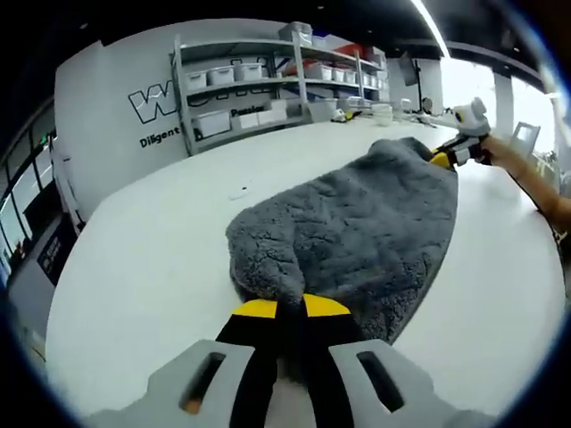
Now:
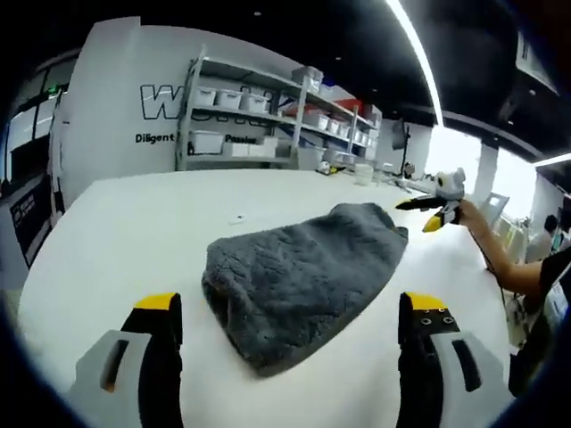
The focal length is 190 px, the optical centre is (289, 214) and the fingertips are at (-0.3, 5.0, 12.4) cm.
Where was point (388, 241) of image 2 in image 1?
[439, 175]
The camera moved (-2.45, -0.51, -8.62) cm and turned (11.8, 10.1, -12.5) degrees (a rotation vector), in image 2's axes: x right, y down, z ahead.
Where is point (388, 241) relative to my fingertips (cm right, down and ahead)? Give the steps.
Same point in image 1: (439, 175)
Lens distortion: too large to triangulate
Depth ≈ 29.6 cm
Right of the camera ≈ 17.2 cm
Down from the camera ≈ 4.7 cm
From the fingertips = (right, down, depth) - fingertips = (17.2, 4.7, 29.6) - (-0.3, 5.0, 12.4) = (17.5, -0.3, 17.2) cm
Between the fingers? no
